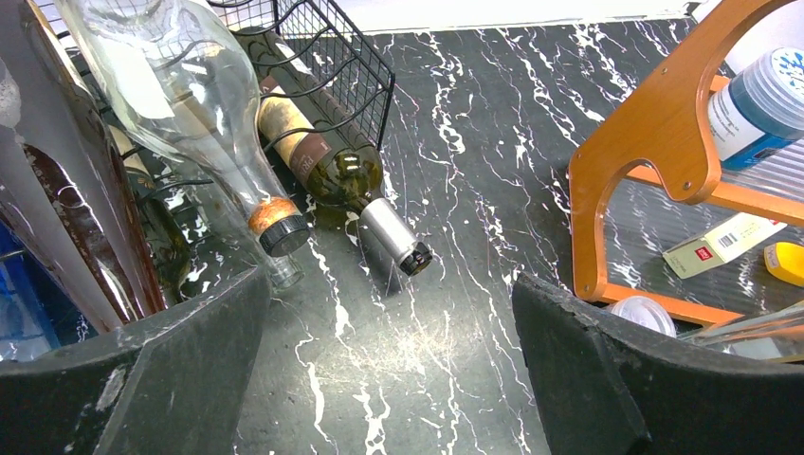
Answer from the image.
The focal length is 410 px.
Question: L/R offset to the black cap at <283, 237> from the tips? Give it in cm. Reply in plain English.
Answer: The left/right displacement of the black cap at <283, 237> relative to the tool tip is 5.9 centimetres to the left.

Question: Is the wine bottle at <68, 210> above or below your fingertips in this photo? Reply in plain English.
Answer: The wine bottle at <68, 210> appears above the fingertips in the photo.

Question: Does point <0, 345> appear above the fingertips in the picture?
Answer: No.

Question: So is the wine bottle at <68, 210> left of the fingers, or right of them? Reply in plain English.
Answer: In the photo, the wine bottle at <68, 210> is found to the left of the gripper.

